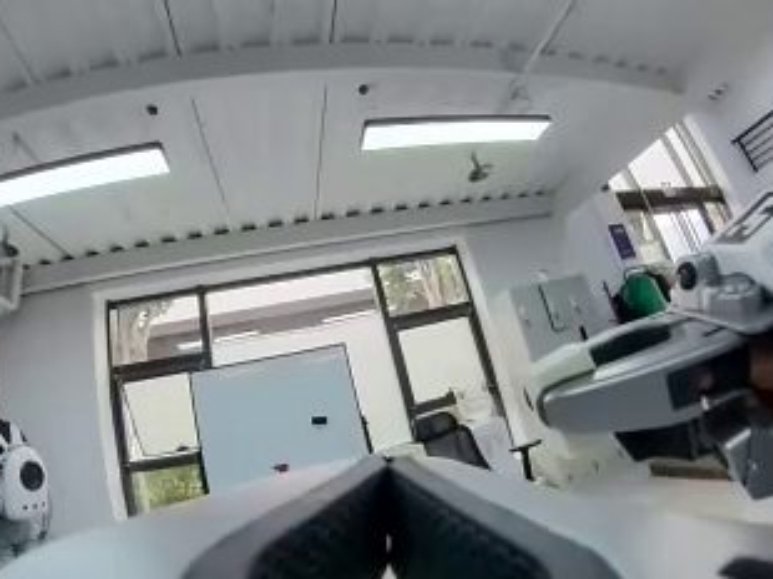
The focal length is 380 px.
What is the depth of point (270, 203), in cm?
295.0
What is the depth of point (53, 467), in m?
2.394
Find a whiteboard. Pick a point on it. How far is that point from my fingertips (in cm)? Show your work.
Where the fingertips would meet: pixel (400, 455), depth: about 11.0 cm
Whiteboard: pixel (278, 415), depth: about 261.6 cm
Ahead = object depth - fingertip depth = 261.6 - 11.0 = 250.6 cm
Right of the fingertips: about -70.9 cm
Down from the fingertips: about 92.3 cm
Distance = sqrt(ahead^2 + right^2 + down^2) = sqrt(250.6^2 + (-70.9)^2 + 92.3^2) = 276.3 cm
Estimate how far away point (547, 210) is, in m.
4.020
